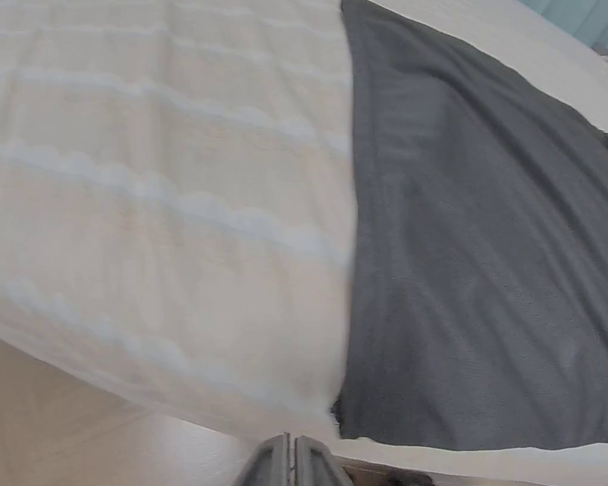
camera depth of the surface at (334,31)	278 mm
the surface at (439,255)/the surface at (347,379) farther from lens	the surface at (439,255)
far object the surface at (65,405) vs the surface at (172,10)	the surface at (65,405)
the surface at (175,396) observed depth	143 mm
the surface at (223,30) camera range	246 mm
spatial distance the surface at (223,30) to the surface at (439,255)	259 mm
